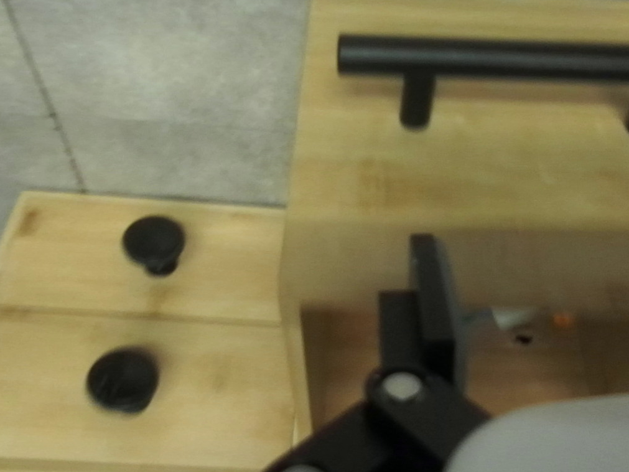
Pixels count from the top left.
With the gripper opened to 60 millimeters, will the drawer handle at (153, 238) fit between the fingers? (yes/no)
Yes.
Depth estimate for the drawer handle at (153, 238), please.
350 millimeters.
